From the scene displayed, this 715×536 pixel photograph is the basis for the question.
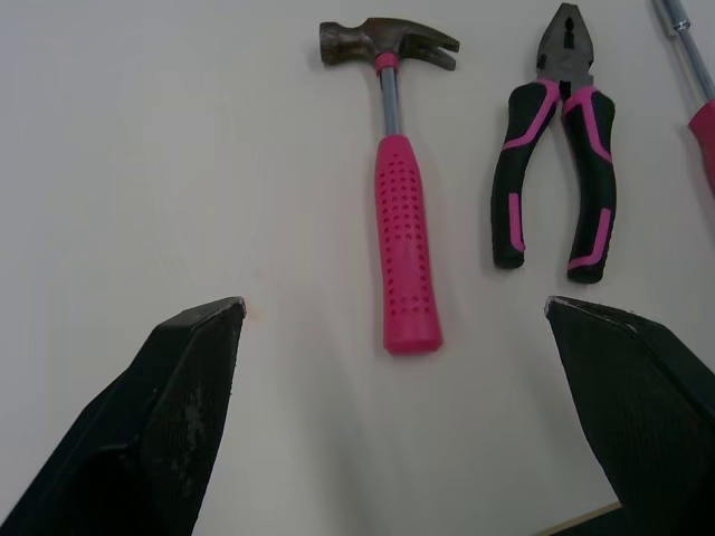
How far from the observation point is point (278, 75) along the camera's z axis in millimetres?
220

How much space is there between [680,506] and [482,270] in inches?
4.96

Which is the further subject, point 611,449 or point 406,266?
point 406,266

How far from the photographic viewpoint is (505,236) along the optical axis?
0.594 ft

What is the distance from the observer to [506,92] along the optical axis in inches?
8.28

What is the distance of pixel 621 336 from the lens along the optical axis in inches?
2.90

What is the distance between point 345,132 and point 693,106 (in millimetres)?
163

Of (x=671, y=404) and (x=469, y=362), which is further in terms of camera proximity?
(x=469, y=362)

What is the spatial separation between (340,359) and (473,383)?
5.2 centimetres

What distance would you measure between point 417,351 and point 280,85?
0.477ft

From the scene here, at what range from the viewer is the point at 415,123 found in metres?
0.210

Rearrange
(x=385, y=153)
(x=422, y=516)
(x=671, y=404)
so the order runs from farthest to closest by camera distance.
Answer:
(x=385, y=153), (x=422, y=516), (x=671, y=404)

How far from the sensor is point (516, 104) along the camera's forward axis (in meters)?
0.203

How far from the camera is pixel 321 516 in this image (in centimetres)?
15.3

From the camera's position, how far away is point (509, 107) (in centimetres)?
20.6

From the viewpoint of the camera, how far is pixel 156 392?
61mm

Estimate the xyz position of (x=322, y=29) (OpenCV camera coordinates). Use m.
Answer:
(-0.018, -0.121, 0.222)

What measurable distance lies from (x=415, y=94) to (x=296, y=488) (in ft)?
0.596

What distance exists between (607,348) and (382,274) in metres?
0.112

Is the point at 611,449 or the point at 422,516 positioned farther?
the point at 422,516

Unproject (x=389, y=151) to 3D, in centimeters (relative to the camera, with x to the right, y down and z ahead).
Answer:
(1.4, -5.2, 19.6)

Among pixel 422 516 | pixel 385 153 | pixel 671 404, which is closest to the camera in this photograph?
pixel 671 404

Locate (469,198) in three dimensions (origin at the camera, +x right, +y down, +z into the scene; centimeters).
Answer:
(4.9, -3.1, 19.4)
